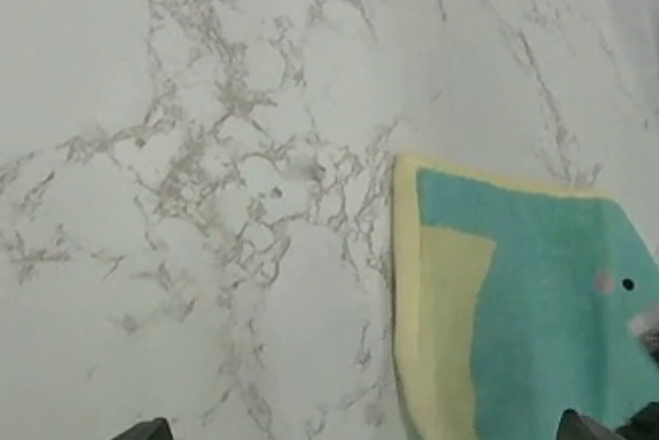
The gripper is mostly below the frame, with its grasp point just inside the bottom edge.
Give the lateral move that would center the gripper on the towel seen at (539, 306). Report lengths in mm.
right: 110 millimeters

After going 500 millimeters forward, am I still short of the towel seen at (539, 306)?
no

